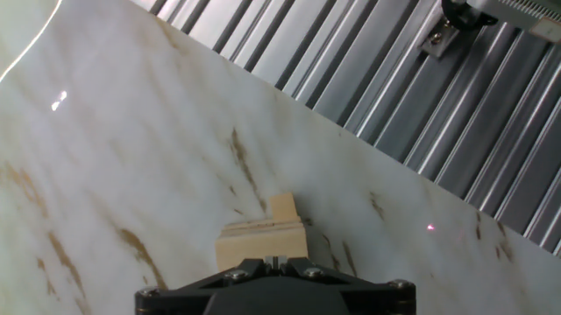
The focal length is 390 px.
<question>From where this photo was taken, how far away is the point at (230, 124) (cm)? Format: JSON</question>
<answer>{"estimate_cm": 42.9}</answer>
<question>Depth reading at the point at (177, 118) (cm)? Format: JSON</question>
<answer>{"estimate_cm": 42.7}</answer>
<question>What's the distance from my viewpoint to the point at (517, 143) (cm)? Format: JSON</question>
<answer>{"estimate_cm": 44.1}</answer>
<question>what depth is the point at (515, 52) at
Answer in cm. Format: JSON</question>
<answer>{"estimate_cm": 44.9}</answer>
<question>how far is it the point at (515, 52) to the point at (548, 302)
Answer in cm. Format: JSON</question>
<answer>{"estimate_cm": 27.9}</answer>
